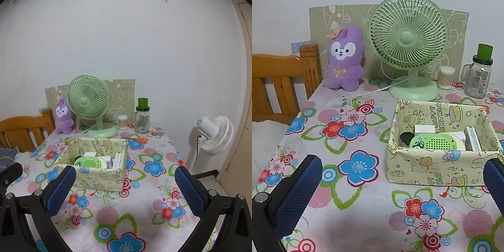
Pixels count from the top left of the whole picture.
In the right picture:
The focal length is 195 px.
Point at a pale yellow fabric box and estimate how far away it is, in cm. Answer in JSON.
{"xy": [440, 171], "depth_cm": 31.0}
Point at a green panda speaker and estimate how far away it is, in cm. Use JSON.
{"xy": [436, 142], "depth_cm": 36.0}
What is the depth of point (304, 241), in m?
0.219
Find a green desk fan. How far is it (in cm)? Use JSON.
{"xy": [409, 48], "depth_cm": 48.6}
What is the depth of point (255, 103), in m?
0.744
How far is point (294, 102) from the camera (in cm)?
75.6
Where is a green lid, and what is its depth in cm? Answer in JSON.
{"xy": [484, 51], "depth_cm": 57.6}
